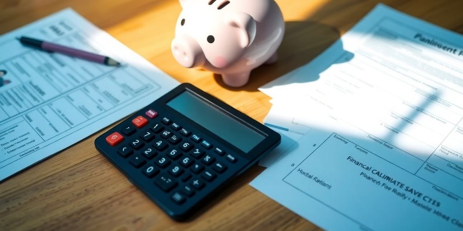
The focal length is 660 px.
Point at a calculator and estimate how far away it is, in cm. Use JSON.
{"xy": [185, 148], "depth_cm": 58.0}
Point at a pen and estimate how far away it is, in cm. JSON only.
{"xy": [67, 51], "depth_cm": 71.8}
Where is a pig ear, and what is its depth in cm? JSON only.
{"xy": [243, 26], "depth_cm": 59.2}
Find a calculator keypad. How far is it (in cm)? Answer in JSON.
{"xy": [170, 155], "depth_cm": 57.4}
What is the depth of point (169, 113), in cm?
61.7
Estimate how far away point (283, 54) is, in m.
0.707
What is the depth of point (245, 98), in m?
0.655
